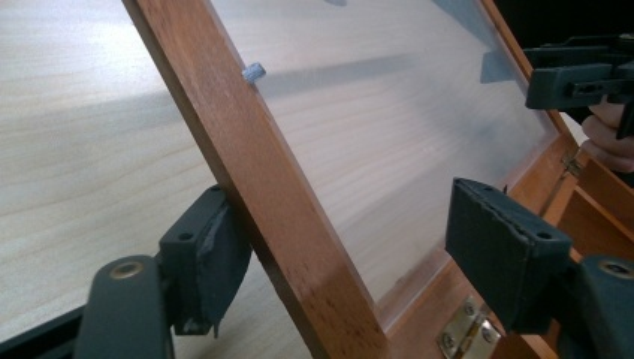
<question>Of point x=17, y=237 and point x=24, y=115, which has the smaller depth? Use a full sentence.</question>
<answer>The nearer to the camera, of point x=17, y=237 and point x=24, y=115, is point x=17, y=237.</answer>
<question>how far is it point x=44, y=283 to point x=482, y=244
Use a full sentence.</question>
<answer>Measured point to point, point x=44, y=283 and point x=482, y=244 are 5.4 in apart.</answer>
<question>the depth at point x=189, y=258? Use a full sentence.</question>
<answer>The depth of point x=189, y=258 is 2.5 in.</answer>
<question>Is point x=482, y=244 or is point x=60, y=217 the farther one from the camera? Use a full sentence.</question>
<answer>Of point x=482, y=244 and point x=60, y=217, the more distant from the viewpoint is point x=60, y=217.</answer>
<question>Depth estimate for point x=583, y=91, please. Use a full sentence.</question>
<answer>Point x=583, y=91 sits 7.4 in from the camera.</answer>
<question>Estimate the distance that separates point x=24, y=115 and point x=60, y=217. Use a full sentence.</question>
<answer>The distance from point x=24, y=115 to point x=60, y=217 is 2.2 in.</answer>
